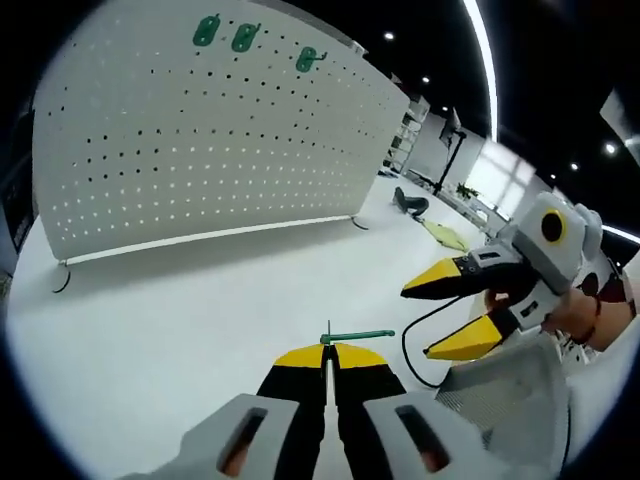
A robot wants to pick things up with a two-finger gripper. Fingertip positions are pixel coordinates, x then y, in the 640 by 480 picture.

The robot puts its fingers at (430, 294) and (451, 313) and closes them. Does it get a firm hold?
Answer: No

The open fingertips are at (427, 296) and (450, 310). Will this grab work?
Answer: No

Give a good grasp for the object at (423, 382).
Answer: [[423, 306], [444, 328]]

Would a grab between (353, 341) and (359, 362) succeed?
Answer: Yes

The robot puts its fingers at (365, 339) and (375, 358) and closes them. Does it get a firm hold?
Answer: Yes

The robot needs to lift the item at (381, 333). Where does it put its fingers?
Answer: [[356, 339], [362, 362]]

